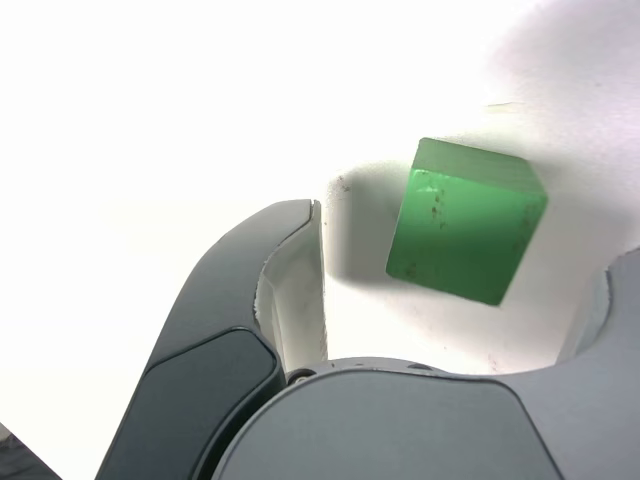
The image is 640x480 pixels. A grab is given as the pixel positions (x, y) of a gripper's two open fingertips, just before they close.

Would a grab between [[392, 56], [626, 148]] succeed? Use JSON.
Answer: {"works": false, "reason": "slips"}

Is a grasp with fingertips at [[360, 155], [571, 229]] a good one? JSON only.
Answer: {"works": true}

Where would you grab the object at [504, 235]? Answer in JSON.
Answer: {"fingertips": [[376, 186], [543, 226]]}

